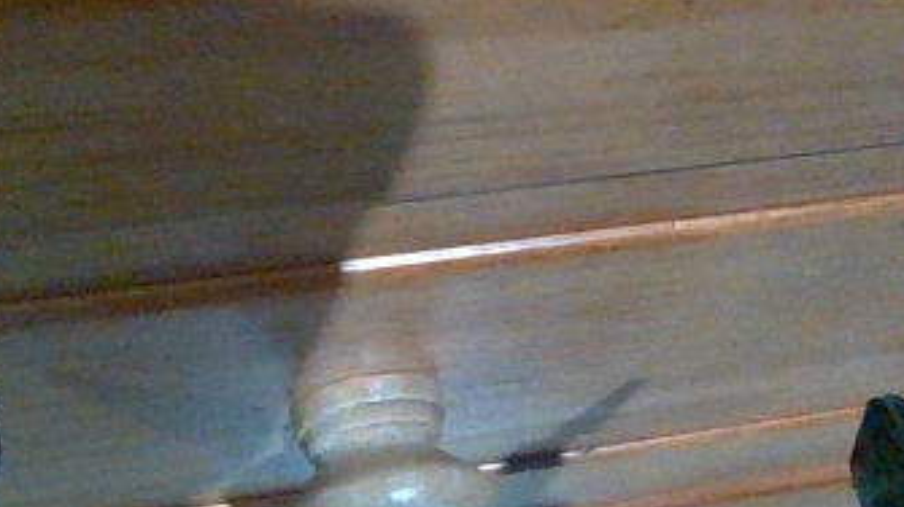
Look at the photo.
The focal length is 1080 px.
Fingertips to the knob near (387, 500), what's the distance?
roughly 1.1 cm
